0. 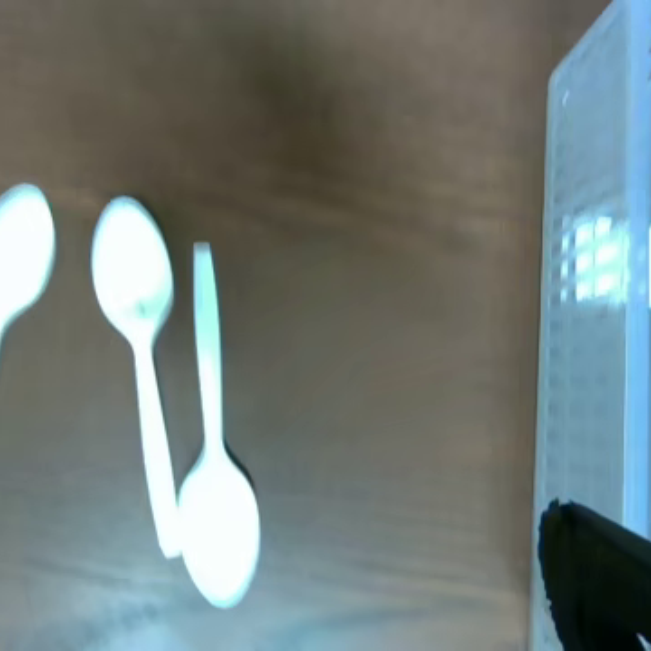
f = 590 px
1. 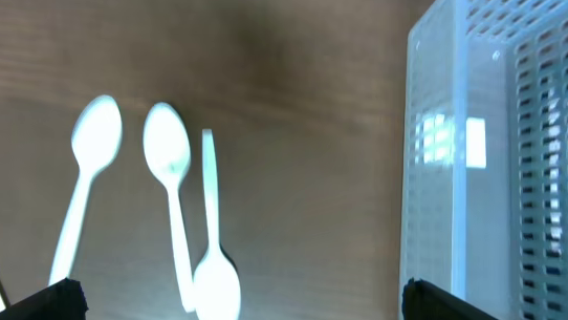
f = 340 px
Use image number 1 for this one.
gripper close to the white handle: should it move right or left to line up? Left
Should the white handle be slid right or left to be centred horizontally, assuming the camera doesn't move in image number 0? Right
